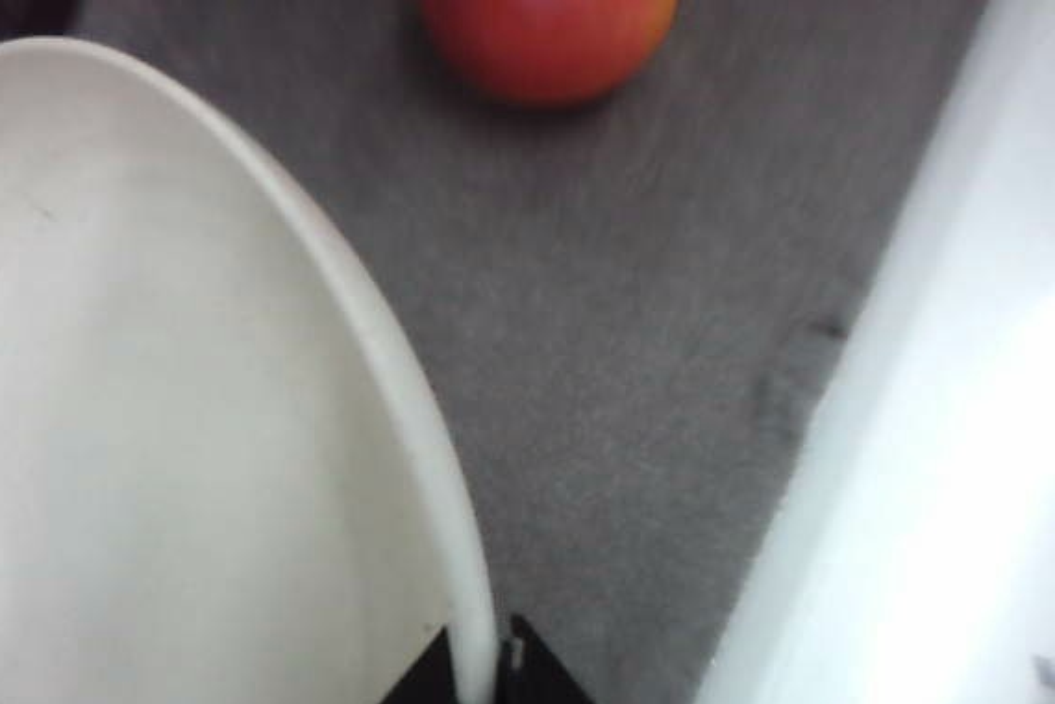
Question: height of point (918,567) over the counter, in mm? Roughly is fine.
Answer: Its height is 0mm.

